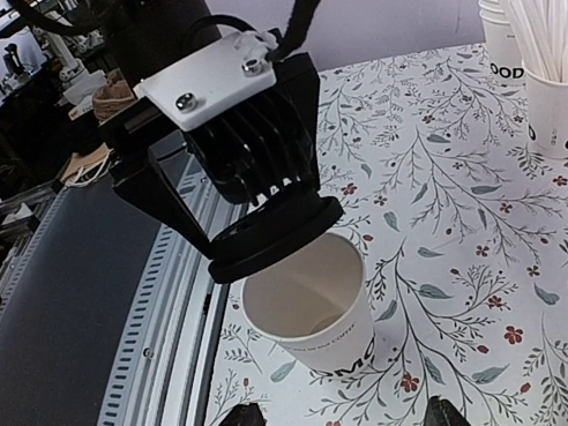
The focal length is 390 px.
Q1. The lid at (296, 216) vs the cup at (558, 105), which is nearer the lens?
A1. In the depth comparison of the lid at (296, 216) and the cup at (558, 105), the closer one is the lid.

Q2. Now find how far the cup at (558, 105) is from the lid at (296, 216).
A2. As the crow flies, the lid at (296, 216) to the cup at (558, 105) is 31.9cm.

Q3. Could you tell me how long the lid at (296, 216) is in the real world?
A3. The estimate for the length of the lid at (296, 216) is 7.3cm.

